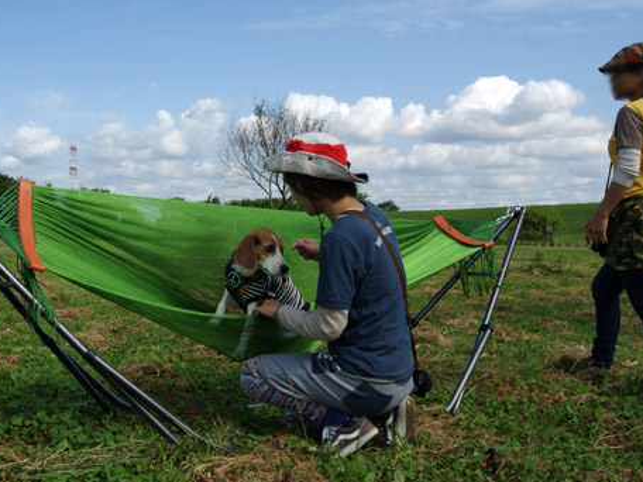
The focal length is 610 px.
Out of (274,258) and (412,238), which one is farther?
(412,238)

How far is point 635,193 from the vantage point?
3528 millimetres

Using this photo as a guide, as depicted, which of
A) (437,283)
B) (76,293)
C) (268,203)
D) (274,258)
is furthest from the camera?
(268,203)

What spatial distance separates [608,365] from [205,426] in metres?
2.73

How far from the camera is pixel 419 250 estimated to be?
399 cm

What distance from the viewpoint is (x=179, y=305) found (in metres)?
3.52

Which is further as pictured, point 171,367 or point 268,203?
point 268,203

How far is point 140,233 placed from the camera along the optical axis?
3.25 m

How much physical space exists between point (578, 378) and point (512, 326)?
2.20 metres

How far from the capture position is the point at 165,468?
2465mm

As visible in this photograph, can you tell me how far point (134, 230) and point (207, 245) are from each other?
494 mm

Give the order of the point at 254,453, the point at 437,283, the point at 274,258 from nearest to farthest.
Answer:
the point at 254,453, the point at 274,258, the point at 437,283

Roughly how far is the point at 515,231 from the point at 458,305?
3.69 meters

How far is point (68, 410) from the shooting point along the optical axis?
3.07 m

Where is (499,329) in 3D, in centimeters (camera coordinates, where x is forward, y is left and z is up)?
(599, -175, -87)

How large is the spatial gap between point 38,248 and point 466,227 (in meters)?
2.77

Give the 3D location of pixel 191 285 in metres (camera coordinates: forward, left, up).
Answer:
(3.51, 0.76, -0.26)

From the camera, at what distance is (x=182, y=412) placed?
131 inches

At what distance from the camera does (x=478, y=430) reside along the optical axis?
316 cm

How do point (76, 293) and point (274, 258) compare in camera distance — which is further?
point (76, 293)

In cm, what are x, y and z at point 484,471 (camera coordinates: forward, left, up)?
(268, -72, -102)

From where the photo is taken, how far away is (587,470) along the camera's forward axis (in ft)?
8.93

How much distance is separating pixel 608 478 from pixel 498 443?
529mm
